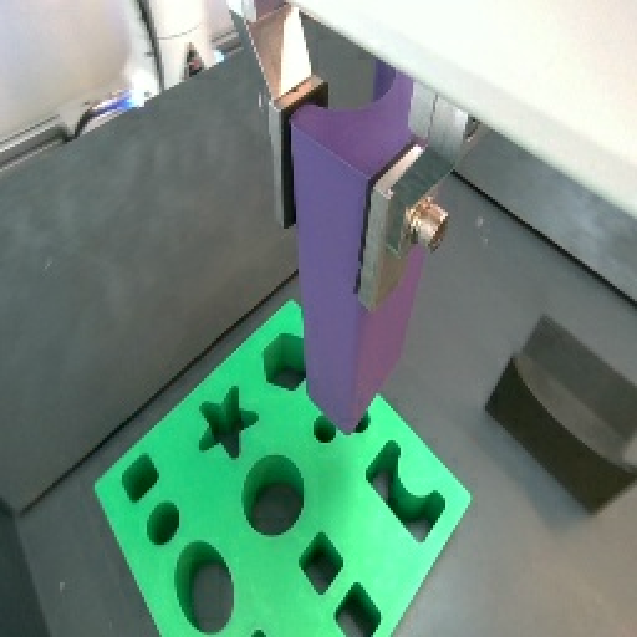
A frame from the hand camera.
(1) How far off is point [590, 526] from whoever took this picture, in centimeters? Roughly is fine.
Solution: 36
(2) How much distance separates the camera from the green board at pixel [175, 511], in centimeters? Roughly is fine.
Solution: 34
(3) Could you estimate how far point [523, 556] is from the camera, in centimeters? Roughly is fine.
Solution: 35
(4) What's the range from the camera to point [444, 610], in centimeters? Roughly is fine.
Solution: 33
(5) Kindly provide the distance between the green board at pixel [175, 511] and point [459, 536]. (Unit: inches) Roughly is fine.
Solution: 10
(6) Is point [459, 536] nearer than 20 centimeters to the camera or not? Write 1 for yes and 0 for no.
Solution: 0
